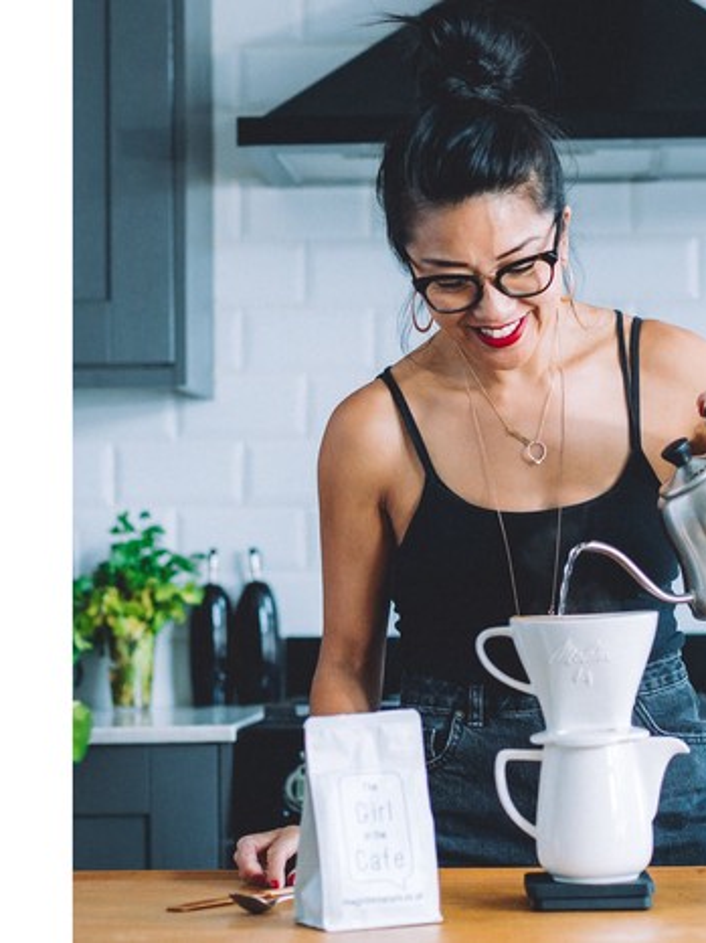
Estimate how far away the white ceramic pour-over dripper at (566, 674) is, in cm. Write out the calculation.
Endpoints: (475, 649), (655, 641)
True size ~ 13.8 cm
Size in pixels = sqrt((655 - 475)**2 + (649 - 641)**2) = 180 px
Focal length ~ 1570 px
Distance from the camera = focal length * true size / size in pixels = 1570 * 13.8 / 180 = 120.4 cm
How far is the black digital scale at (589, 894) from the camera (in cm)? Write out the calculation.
Endpoints: (524, 890), (654, 890)
True size ~ 10.0 cm
Size in pixels = 654 - 524 = 130 px
Distance from the camera = focal length * true size / size in pixels = 1570 * 10.0 / 130 = 120.8 cm
